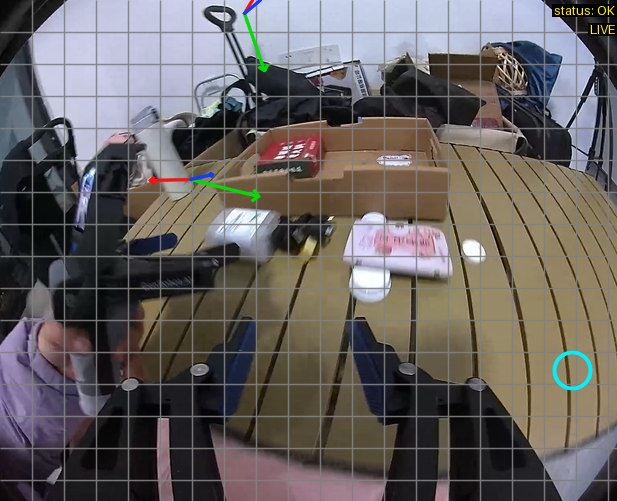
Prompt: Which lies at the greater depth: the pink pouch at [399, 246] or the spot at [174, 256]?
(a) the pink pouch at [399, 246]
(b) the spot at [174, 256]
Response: (a)

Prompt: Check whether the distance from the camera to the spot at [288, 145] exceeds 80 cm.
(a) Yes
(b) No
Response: (b)

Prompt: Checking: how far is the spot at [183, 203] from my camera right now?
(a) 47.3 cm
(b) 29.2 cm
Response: (a)

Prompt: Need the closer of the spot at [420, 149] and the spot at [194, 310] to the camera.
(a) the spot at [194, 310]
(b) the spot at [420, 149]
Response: (a)

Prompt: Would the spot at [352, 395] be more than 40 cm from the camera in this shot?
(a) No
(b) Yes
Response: (a)

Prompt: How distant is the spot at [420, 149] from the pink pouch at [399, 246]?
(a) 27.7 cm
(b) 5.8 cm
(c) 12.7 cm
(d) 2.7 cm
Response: (a)

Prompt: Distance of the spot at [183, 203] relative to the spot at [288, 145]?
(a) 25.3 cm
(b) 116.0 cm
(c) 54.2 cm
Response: (a)

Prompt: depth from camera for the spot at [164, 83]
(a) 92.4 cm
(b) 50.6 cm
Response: (a)

